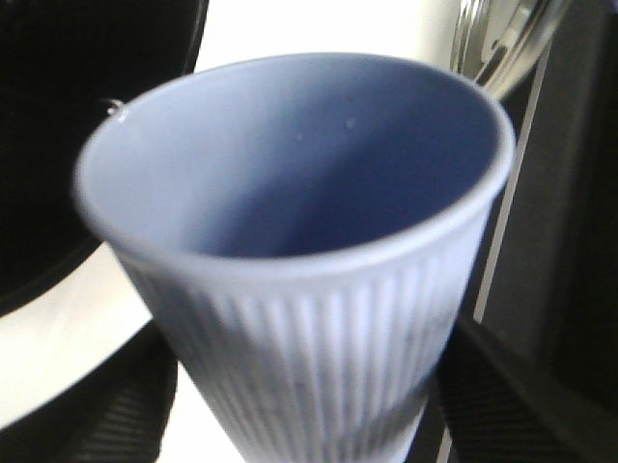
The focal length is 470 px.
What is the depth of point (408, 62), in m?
0.11
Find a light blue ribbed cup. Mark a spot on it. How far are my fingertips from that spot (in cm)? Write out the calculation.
Where the fingertips would meet: at (315, 349), depth ≈ 11.7 cm
Light blue ribbed cup: at (288, 204), depth ≈ 13.9 cm
Forward = object depth − fingertip depth = 13.9 − 11.7 = 2.2 cm
Right of the fingertips ≈ -0.8 cm
Down from the fingertips ≈ -3.7 cm
Straight-line distance = √(forward² + right² + down²) = √(2.2² + (-0.8)² + (-3.7)²) = 4.4 cm
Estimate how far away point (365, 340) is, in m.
0.07
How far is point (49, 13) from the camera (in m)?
0.18
